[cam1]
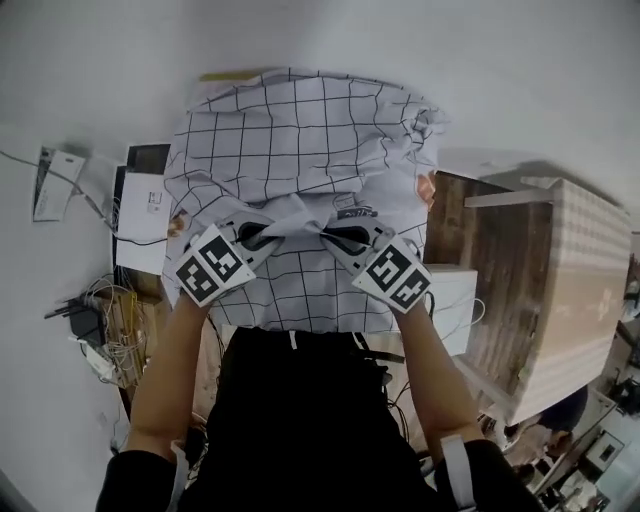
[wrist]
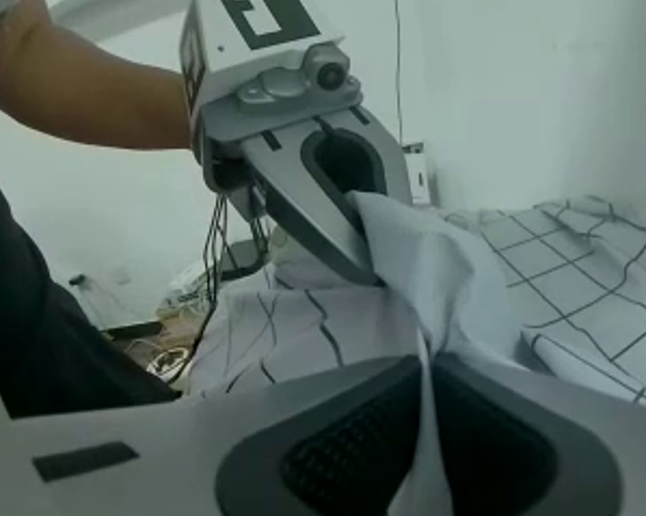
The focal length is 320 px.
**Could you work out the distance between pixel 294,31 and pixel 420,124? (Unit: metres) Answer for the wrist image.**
about 1.014m

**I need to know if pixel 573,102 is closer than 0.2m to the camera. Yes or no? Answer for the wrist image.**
no

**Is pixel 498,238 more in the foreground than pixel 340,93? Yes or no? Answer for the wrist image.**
no

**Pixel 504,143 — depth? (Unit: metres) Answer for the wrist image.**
about 0.627m

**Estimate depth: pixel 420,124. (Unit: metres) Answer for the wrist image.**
about 1.059m

